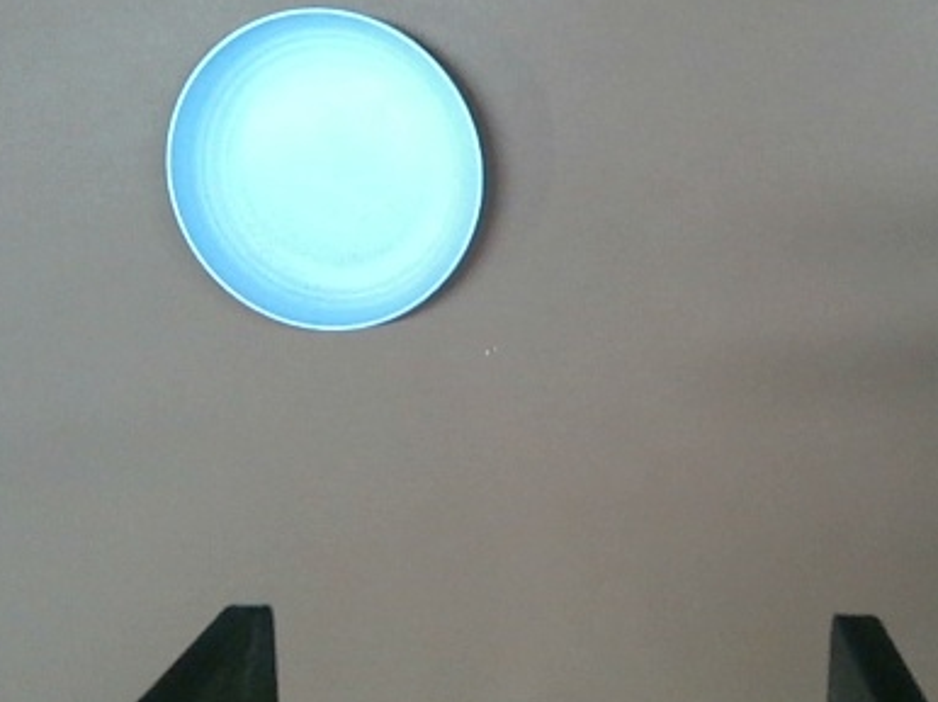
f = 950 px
**Question:** is the blue plate @ 326,178 narrow enough for a gripper opening of 0.14m?
**Answer:** nope

**Question:** Assuming the camera doesn't move, which way should the blue plate @ 326,178 be pushed sideways so it sits in the horizontal centre of the image?
**Answer:** right

